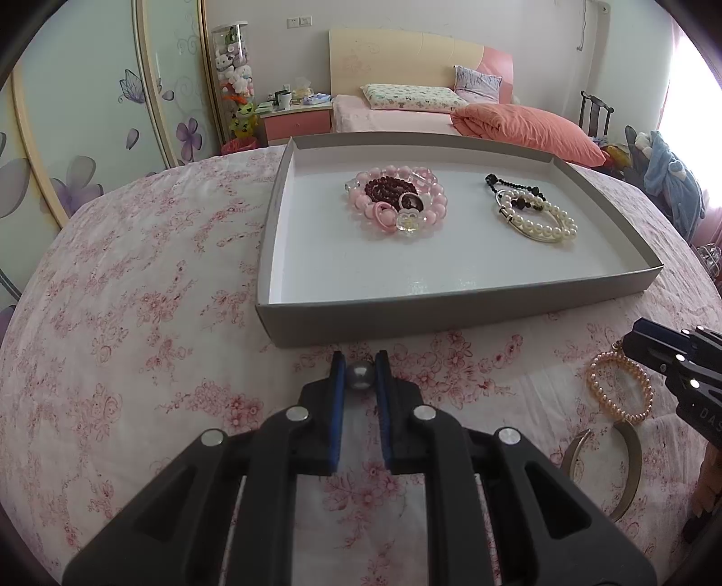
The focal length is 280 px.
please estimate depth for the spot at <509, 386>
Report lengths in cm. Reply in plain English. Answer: Looking through the camera, the spot at <509, 386> is about 12.0 cm away.
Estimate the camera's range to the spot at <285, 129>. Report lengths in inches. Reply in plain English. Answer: The spot at <285, 129> has a depth from the camera of 60.8 in.
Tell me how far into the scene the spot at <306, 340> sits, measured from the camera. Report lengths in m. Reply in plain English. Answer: The spot at <306, 340> sits 0.129 m from the camera.
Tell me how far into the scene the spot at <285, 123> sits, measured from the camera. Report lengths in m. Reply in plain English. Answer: The spot at <285, 123> is at a depth of 1.512 m.
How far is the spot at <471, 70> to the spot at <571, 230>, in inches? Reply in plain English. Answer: From the spot at <471, 70> to the spot at <571, 230> it is 84.0 in.
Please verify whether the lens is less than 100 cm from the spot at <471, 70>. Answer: no
